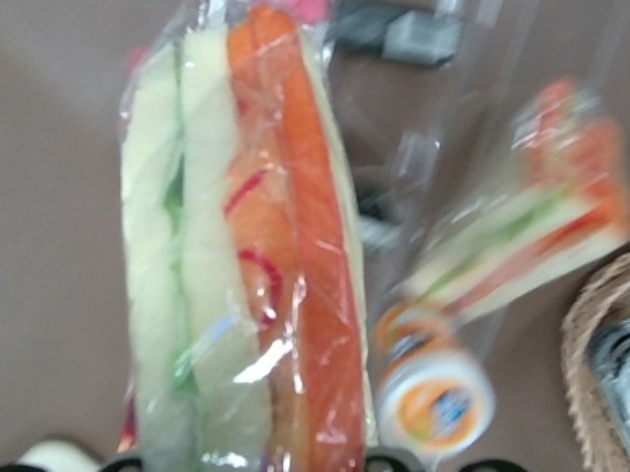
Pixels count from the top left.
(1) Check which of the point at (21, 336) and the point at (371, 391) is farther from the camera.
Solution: point at (21, 336)
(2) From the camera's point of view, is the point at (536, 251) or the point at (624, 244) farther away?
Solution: point at (624, 244)
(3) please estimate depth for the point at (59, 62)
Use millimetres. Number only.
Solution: 497
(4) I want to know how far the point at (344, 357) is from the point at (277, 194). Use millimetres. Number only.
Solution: 35
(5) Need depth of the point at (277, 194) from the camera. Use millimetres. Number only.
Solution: 127
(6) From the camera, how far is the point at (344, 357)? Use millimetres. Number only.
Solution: 119
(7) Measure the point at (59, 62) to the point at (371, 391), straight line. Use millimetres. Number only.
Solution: 358
